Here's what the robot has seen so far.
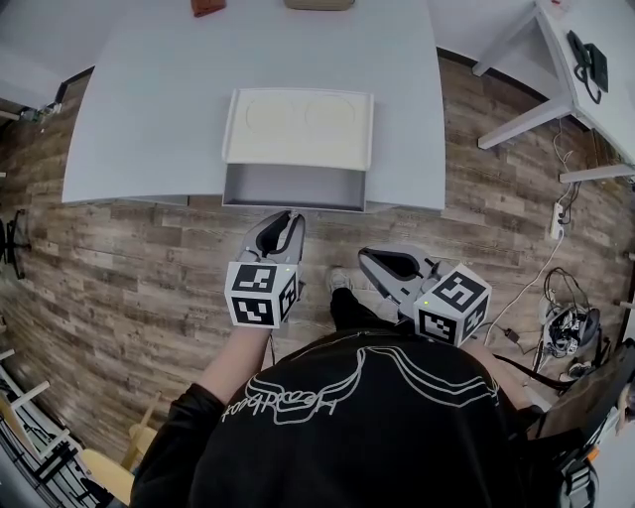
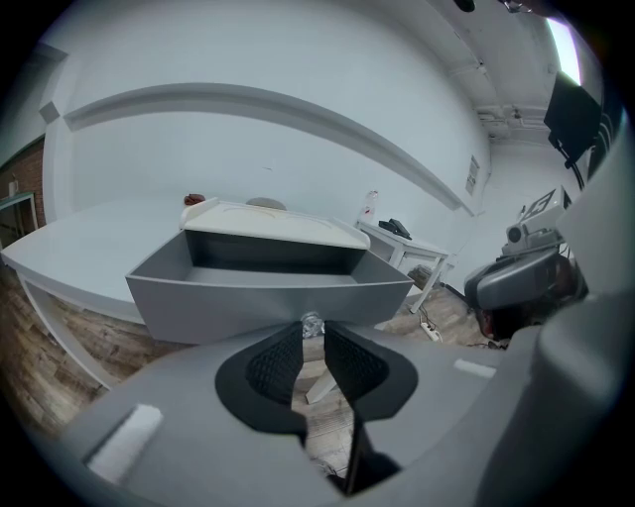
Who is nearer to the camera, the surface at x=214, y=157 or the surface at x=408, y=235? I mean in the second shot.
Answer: surface at x=214, y=157
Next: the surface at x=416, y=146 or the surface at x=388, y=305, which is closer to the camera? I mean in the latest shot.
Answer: surface at x=388, y=305
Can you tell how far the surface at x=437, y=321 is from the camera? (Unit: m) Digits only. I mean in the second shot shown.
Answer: 1.346
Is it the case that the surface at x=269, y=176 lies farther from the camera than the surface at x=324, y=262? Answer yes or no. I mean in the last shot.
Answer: Yes
